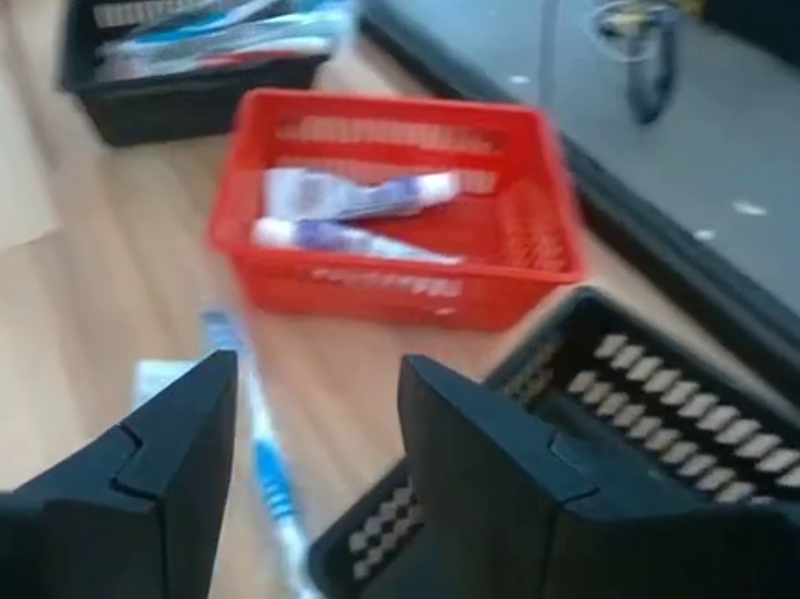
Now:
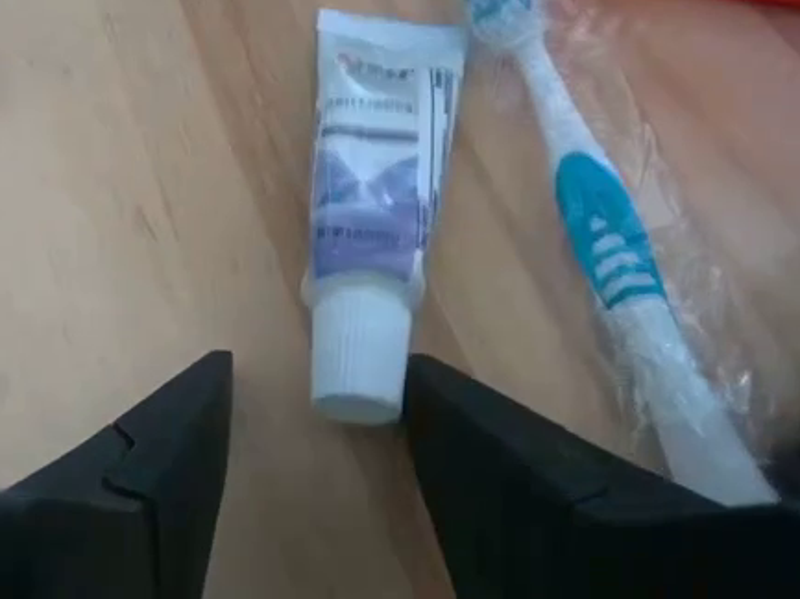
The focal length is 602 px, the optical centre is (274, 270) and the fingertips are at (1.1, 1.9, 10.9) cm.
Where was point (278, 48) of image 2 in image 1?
[115, 383]
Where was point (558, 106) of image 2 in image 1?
[255, 408]
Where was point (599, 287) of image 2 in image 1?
[271, 511]
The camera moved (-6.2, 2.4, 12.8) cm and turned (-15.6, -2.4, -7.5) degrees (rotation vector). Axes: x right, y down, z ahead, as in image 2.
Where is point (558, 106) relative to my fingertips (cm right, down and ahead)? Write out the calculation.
Same point in image 1: (255, 408)
Lens distortion: small
With the camera's turn undone = (255, 408) rotated by (15.6, 2.4, 7.5) degrees = (274, 240)
Shift in x = 274 − 558 = -284 px
Pixels from centre = 274 − 274 = 0 px
Depth = (focal length × move right − pixels from centre × move ahead) ÷ shift = (602 × (-6.2) − 0 × 12.8) ÷ (-284) = (-3732.4 − 0) ÷ (-284) = -3732.4 ÷ (-284) = 13.1 cm
Right of the camera = (x − centre x) × depth ÷ focal length = (558 − 274) × 13.1 ÷ 602 = 6.2 cm
Down from the camera = (y − centre y) × depth ÷ focal length = (106 − 270) × 13.1 ÷ 602 = -3.6 cm
Offset = (right, down, depth) − fingertips = (6.2, -3.6, 13.1) − (1.1, 1.9, 10.9) = (5.1, -5.5, 2.2) cm
Would closing now pinch that exact spot? no
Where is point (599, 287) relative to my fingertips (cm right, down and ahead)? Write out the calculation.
Same point in image 1: (271, 511)
Lens distortion: small
With the camera's turn undone = (271, 511) rotated by (15.6, 2.4, 7.5) degrees = (277, 335)
Shift in x = 277 − 599 = -322 px
Pixels from centre = 277 − 274 = 3 px
Depth = (focal length × move right − pixels from centre × move ahead) ÷ shift = (602 × (-6.2) − 3 × 12.8) ÷ (-322) = (-3732.4 − 38.4) ÷ (-322) = -3770.8 ÷ (-322) = 11.7 cm
Right of the camera = (x − centre x) × depth ÷ focal length = (599 − 274) × 11.7 ÷ 602 = 6.3 cm
Down from the camera = (y − centre y) × depth ÷ focal length = (287 − 270) × 11.7 ÷ 602 = 0.3 cm
Offset = (right, down, depth) − fingertips = (6.3, 0.3, 11.7) − (1.1, 1.9, 10.9) = (5.2, -1.6, 0.8) cm
Would closing now pinch that exact spot? no
